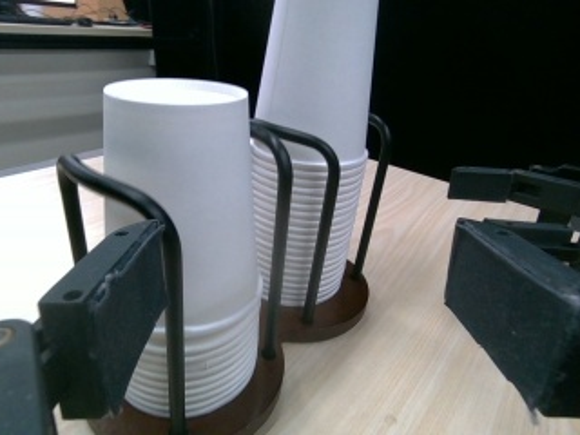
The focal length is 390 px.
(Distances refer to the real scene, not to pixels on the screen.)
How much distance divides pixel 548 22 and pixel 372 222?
608 mm

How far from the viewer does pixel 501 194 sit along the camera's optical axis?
0.278 meters

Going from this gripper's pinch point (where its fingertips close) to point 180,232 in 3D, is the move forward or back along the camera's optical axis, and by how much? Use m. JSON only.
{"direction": "forward", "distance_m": 0.029}

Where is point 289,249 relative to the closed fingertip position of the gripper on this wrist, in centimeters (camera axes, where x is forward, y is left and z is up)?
(12.6, 0.4, -1.2)

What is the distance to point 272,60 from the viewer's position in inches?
8.23

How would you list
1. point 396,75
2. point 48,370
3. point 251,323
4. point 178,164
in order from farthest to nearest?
point 396,75
point 251,323
point 178,164
point 48,370

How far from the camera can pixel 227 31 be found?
3.744 feet

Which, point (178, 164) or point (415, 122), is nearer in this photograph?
point (178, 164)

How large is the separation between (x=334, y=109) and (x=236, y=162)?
0.084 metres

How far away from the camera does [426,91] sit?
79.8cm

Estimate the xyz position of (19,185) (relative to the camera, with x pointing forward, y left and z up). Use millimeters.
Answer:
(399, 287, 34)

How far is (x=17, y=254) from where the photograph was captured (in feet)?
0.969

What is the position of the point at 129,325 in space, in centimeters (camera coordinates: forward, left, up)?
(7.5, 3.1, -2.1)

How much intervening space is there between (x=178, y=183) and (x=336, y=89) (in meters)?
0.107

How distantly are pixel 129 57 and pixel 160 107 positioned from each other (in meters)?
1.779

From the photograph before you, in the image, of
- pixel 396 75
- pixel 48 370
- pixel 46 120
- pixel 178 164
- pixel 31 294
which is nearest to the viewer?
pixel 48 370

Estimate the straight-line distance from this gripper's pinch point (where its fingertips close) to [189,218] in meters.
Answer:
0.050

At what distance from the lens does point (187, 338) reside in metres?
0.160

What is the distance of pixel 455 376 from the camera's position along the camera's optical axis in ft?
0.782

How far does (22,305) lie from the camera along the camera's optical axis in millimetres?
248

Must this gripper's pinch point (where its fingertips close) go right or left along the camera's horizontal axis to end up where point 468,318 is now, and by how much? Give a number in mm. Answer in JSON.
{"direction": "right", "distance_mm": 37}

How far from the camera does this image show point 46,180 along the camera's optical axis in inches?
16.45

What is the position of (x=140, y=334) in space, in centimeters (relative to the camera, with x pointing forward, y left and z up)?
(8.0, 3.1, -2.4)

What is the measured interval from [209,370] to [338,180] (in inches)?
4.32

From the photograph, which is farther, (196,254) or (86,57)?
(86,57)

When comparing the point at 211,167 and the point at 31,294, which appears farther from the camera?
the point at 31,294

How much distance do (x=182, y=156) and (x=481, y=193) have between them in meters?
0.225
